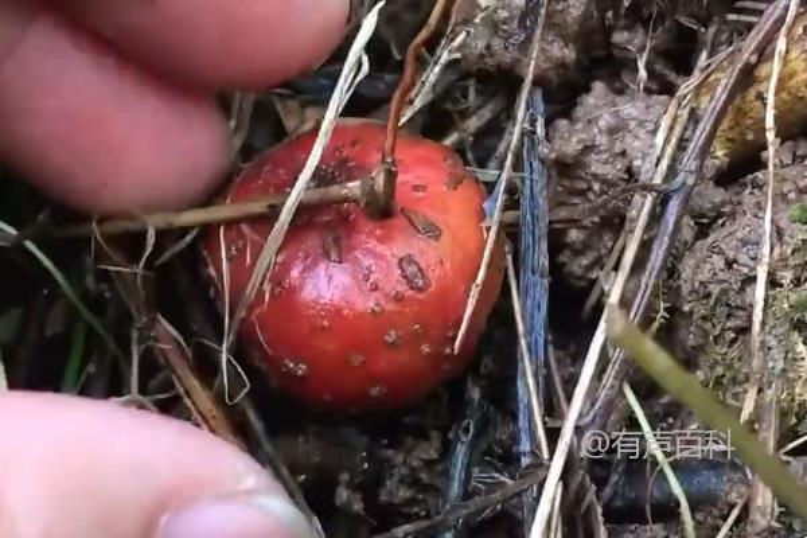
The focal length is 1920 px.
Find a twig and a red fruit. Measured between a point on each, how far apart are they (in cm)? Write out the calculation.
Twig: pixel (531, 299), depth ≈ 17.3 cm
Red fruit: pixel (361, 275), depth ≈ 16.7 cm
Gap in the image plane ≈ 1.5 cm
Depth gap = 17.3 - 16.7 = 0.6 cm
Total distance = √(gap in the image plane² + depth gap²) = √(1.5² + 0.6²) = 1.6 cm
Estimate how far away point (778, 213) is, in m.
0.173
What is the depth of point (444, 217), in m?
0.170
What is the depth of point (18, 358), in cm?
18.2
